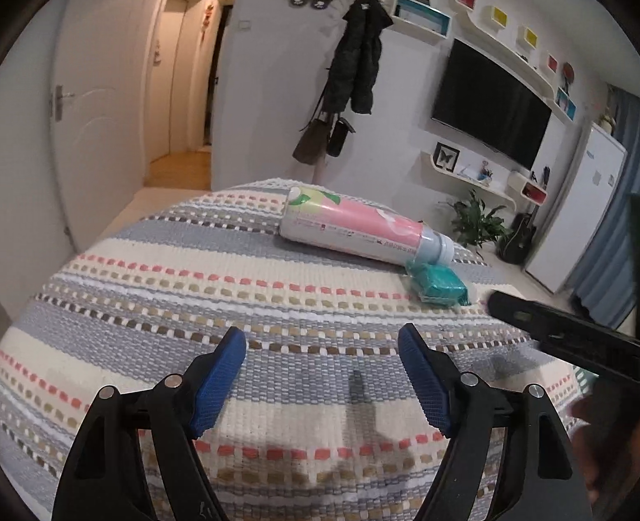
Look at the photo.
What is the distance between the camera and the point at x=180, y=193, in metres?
From the lens, the point at x=180, y=193 is about 1.761 metres away.
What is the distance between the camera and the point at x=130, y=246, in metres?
From the lens, the point at x=130, y=246 is about 0.189 metres away.
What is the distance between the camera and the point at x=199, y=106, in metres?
From the lens, the point at x=199, y=106 is about 2.302 metres away.
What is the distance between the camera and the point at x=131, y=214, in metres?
From the lens, the point at x=131, y=214 is about 1.453 metres away.
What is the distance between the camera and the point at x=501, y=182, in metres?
From the lens, the point at x=501, y=182 is about 1.625 metres away.
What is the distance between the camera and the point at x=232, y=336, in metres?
From the lens, the point at x=232, y=336 is about 0.105 metres away.
